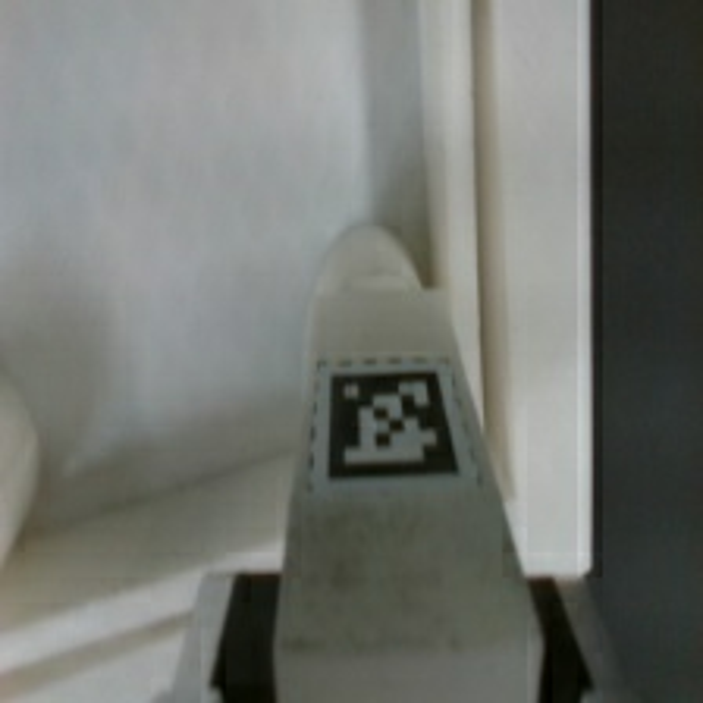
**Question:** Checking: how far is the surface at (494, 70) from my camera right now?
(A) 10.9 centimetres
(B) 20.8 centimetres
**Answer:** A

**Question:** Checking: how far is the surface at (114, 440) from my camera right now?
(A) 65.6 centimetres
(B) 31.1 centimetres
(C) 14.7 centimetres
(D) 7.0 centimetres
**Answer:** C

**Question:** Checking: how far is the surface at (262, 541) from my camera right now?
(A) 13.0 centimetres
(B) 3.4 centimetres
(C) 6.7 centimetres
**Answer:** A

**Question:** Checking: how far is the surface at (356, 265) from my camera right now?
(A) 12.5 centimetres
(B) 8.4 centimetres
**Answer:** A

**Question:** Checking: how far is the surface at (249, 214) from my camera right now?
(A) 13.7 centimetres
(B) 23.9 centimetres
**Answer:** A

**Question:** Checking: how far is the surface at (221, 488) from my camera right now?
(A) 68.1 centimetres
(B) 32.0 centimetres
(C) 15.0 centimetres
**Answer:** C

